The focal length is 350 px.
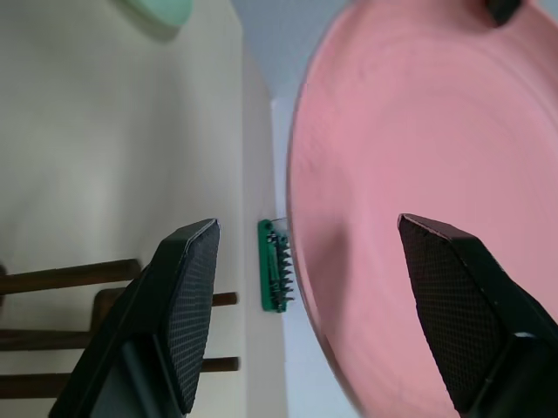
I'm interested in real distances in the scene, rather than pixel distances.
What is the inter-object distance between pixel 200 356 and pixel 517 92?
200mm

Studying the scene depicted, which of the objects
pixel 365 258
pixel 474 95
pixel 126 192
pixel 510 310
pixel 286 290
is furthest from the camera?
pixel 286 290

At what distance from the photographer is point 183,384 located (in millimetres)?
68

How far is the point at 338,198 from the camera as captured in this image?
4.68 inches

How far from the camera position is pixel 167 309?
0.062 metres

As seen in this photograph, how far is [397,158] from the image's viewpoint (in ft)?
0.471

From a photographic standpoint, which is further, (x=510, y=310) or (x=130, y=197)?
(x=130, y=197)

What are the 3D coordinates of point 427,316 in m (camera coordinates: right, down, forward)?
(0.038, 0.027, 0.085)

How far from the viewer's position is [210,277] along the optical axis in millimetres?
93

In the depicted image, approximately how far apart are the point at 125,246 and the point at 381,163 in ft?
0.664

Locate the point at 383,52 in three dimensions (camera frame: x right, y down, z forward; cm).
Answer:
(4.5, -6.6, 14.3)

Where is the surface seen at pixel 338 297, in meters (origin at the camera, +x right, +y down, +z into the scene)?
(0.020, 0.028, 0.108)

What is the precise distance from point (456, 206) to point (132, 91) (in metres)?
0.278

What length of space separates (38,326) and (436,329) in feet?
0.638

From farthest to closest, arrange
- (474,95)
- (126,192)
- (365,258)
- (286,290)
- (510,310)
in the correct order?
(286,290) → (126,192) → (474,95) → (365,258) → (510,310)

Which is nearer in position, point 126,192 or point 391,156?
point 391,156

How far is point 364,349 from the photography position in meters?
0.109

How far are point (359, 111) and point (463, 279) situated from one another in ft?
0.274

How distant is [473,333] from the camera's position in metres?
0.067

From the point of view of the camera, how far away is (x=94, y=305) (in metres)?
0.222

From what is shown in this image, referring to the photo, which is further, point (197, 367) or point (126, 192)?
point (126, 192)

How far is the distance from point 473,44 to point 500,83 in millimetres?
26

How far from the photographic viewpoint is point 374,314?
0.116 meters
